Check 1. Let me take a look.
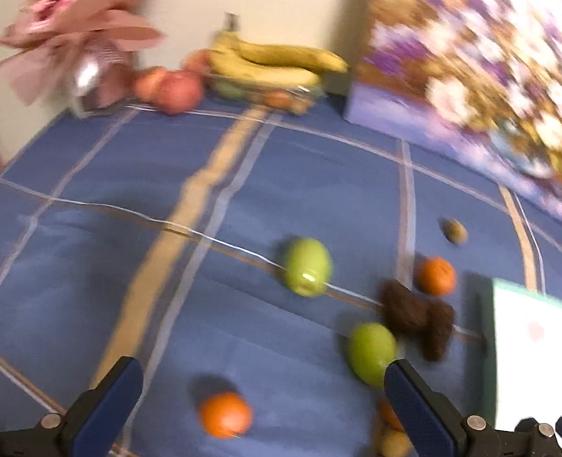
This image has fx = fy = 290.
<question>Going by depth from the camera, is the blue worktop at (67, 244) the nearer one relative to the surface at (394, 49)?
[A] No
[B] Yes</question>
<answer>[B] Yes</answer>
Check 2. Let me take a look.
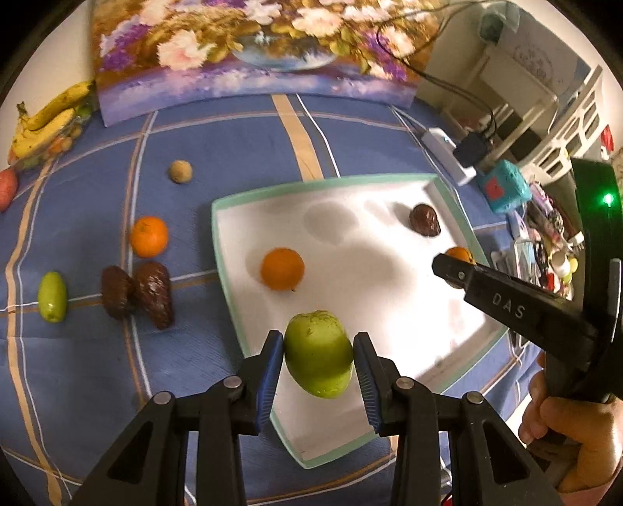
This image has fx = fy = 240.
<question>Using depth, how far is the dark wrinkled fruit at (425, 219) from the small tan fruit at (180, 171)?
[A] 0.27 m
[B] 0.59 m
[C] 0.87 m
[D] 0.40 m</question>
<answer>[A] 0.27 m</answer>
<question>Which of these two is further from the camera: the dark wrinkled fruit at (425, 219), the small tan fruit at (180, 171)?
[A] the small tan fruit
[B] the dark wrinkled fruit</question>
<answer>[B] the dark wrinkled fruit</answer>
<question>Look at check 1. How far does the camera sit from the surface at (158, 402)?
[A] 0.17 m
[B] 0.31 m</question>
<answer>[A] 0.17 m</answer>
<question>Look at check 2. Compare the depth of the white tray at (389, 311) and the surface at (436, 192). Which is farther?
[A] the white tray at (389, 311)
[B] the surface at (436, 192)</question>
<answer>[B] the surface at (436, 192)</answer>
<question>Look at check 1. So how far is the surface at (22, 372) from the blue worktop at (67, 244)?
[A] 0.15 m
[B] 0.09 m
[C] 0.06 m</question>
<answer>[A] 0.15 m</answer>
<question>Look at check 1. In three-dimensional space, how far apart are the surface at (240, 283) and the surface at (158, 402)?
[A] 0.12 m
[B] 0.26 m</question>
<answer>[A] 0.12 m</answer>
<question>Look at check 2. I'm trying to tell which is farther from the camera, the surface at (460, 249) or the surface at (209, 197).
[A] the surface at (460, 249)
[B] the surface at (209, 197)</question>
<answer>[B] the surface at (209, 197)</answer>
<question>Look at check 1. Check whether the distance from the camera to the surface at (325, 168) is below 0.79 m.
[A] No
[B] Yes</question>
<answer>[B] Yes</answer>
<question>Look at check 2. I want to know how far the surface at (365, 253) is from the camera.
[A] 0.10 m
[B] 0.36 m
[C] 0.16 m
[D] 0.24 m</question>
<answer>[D] 0.24 m</answer>
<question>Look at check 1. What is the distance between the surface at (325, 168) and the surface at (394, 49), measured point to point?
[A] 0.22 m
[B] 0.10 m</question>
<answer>[A] 0.22 m</answer>
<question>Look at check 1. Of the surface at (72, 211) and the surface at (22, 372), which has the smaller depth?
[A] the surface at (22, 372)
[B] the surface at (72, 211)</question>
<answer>[A] the surface at (22, 372)</answer>
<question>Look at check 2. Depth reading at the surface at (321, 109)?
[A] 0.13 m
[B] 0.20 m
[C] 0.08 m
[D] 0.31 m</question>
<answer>[D] 0.31 m</answer>
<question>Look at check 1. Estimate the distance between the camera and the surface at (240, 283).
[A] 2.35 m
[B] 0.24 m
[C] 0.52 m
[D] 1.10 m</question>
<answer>[B] 0.24 m</answer>
